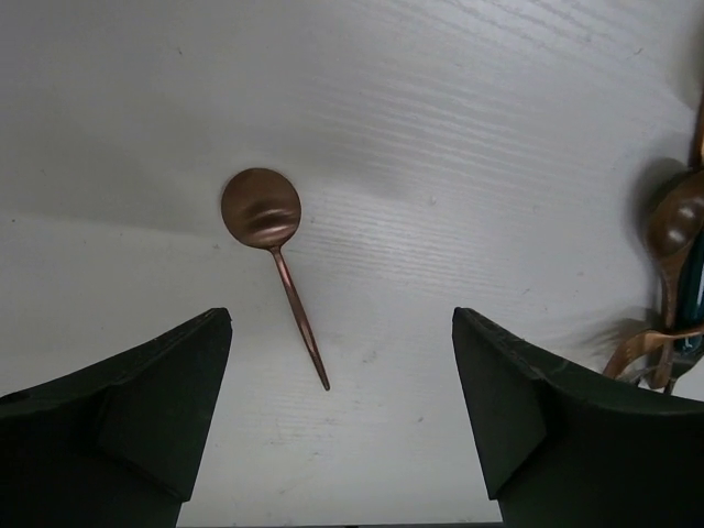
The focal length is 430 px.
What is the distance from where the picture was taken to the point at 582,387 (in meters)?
0.077

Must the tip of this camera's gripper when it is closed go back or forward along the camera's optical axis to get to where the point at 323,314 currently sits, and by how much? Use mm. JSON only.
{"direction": "forward", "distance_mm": 53}

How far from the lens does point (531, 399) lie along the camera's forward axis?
8.2cm

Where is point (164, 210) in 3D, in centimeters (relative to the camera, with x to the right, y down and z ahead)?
(-7.3, -2.3, 16.3)

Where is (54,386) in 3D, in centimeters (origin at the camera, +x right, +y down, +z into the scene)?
(-5.9, 2.3, 8.3)

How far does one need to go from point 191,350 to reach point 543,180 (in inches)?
6.04

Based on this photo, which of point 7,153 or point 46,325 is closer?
point 7,153

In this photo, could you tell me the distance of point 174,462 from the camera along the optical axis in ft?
0.342

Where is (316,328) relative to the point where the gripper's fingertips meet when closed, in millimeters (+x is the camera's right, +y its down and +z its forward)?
(-13, 12, 56)

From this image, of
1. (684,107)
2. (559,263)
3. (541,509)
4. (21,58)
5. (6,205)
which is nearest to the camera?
(541,509)

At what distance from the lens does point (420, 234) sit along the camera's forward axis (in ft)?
0.615

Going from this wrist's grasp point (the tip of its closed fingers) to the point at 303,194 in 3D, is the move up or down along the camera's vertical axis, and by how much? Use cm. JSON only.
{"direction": "up", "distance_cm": 4.6}

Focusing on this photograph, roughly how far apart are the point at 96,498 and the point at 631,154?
0.709 feet

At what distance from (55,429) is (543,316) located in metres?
0.218

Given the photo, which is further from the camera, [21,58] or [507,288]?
[507,288]

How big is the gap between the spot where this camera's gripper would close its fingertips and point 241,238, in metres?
0.051

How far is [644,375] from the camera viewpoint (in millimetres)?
264

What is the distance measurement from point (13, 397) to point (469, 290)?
17.7 centimetres

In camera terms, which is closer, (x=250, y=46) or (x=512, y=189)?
(x=250, y=46)

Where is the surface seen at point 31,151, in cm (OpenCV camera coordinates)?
(-11.0, -4.0, 14.5)

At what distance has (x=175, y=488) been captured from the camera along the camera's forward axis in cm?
10.5

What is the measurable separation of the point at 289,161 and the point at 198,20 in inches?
2.06

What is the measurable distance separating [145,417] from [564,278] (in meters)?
0.196

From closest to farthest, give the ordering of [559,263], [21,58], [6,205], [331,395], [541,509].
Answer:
[541,509], [21,58], [6,205], [559,263], [331,395]

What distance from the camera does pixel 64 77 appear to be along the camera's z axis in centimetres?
13.5

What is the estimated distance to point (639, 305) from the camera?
23.4cm

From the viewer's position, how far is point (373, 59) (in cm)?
14.7
